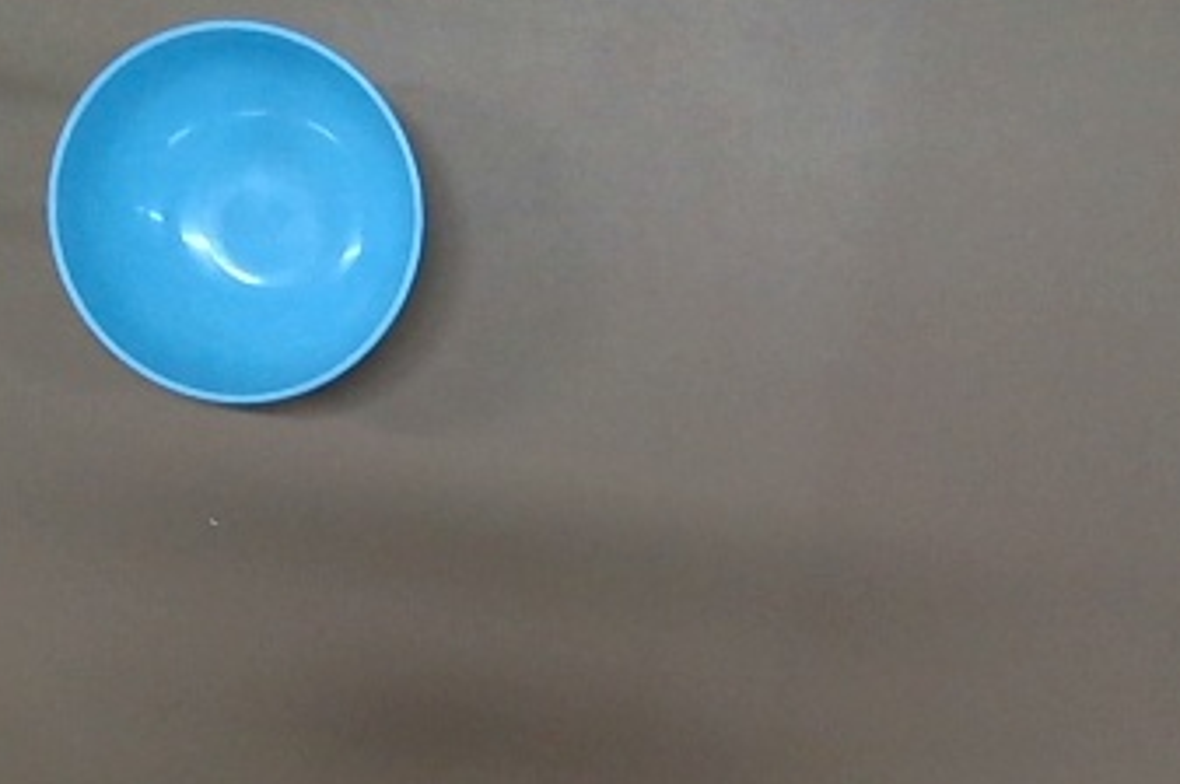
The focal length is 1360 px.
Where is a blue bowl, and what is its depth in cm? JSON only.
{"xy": [236, 180], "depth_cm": 51.7}
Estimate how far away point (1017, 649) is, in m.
0.55
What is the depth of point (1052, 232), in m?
0.52
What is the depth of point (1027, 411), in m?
0.53
